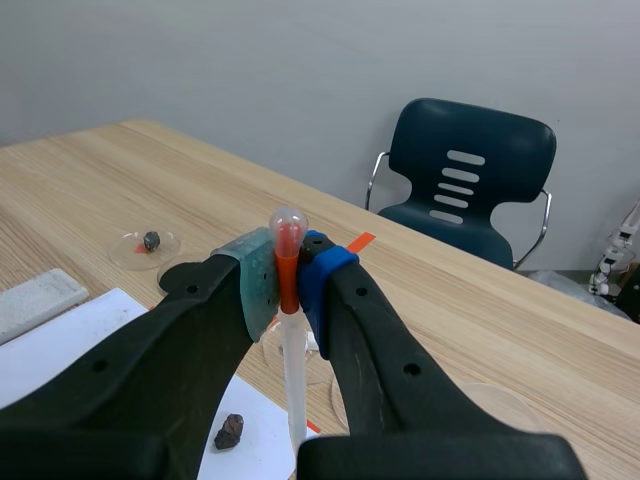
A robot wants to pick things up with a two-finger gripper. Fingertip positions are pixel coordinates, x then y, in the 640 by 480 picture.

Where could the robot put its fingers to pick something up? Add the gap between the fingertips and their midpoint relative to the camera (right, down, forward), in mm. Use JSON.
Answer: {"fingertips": [[208, 427], [252, 443]], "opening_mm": 41, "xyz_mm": [-82, 169, 333]}

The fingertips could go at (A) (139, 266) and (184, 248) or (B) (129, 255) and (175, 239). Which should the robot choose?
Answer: B

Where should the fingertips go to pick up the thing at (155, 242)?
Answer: [[136, 248], [167, 244]]

